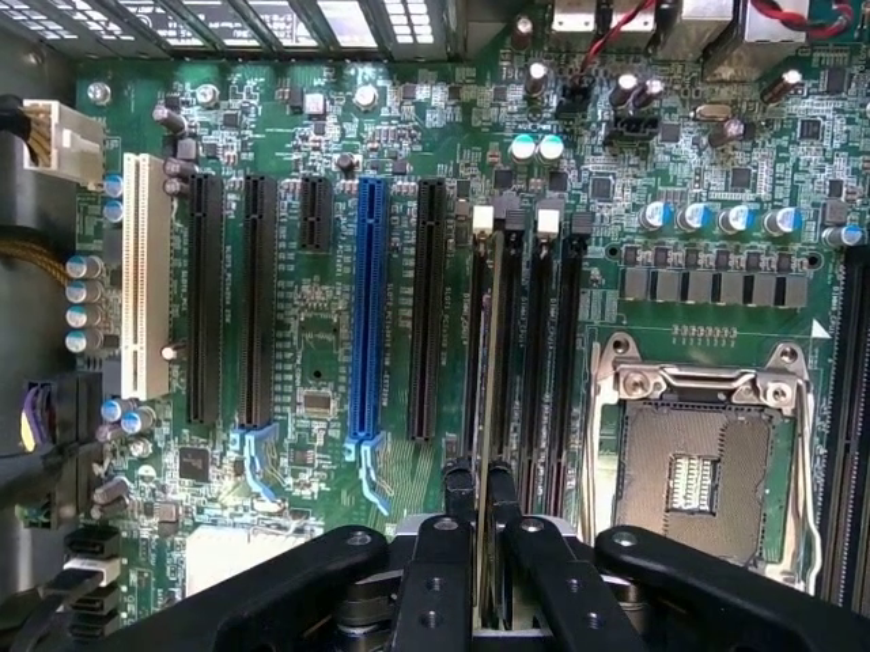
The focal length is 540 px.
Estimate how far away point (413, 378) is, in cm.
18.6
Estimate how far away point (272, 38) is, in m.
0.18
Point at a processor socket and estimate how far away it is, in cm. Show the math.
Pixel: (702, 469)
Edge pixels: (583, 452), (811, 466)
Span in the image = √((811 − 583)² + (466 − 452)²) = 228 px
Real span ≈ 7.5 cm
Distance from the camera = focal length × real span / span in the image = 540 × 7.5 / 228 = 17.8 cm
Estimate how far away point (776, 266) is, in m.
0.18
